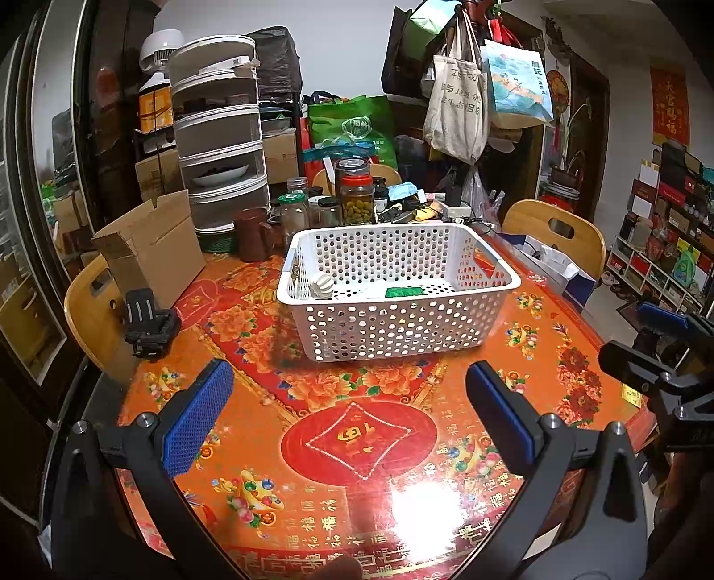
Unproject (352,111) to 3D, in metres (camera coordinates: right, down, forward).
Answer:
(0.013, -0.739, 1.035)

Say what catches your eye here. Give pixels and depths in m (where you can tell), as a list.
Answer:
- red patterned table (357, 437): 0.280 m
- white basket (397, 290)

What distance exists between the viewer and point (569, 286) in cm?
55.5

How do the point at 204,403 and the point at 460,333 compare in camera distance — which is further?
the point at 460,333

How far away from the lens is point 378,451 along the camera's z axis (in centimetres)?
26.3

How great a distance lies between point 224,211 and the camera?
64.0 centimetres

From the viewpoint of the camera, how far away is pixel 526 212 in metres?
0.766

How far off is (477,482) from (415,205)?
0.712 m

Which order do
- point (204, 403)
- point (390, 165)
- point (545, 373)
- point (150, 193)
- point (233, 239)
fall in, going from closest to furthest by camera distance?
point (204, 403)
point (545, 373)
point (233, 239)
point (150, 193)
point (390, 165)

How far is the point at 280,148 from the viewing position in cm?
97.7

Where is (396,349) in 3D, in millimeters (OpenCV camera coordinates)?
(61, 91, 351)

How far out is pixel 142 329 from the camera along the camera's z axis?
361 mm

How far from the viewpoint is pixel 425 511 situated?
0.645 ft

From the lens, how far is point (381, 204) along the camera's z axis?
2.625 ft

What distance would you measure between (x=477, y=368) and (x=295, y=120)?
116.7 cm

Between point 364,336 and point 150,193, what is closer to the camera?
point 364,336

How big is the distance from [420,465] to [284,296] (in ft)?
0.803

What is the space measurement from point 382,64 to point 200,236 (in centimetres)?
134.1
